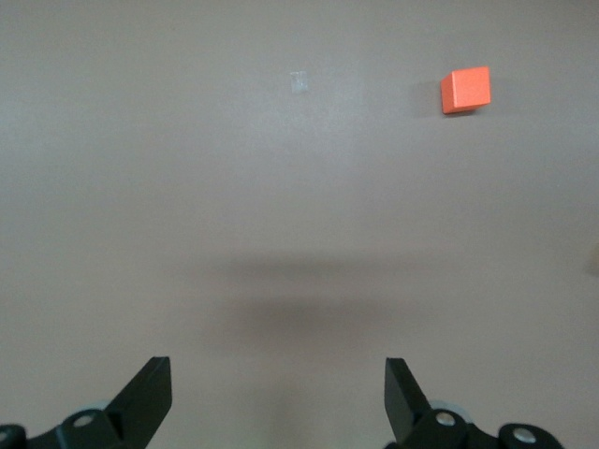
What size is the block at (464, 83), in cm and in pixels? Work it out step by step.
True size: about 5.4 cm
Edges: (463, 69), (468, 110)
Size in the image = sqrt((468 - 463)^2 + (110 - 69)^2) = 41 px
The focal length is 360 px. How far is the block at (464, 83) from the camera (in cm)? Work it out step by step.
Distance from the camera = focal length * true size / size in the image = 360 * 5.4 / 41 = 47.4 cm
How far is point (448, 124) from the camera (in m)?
0.539
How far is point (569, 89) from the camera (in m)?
0.523
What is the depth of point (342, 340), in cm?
59.3
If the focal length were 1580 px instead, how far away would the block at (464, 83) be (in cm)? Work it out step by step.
Distance from the camera = focal length * true size / size in the image = 1580 * 5.4 / 41 = 208.1 cm
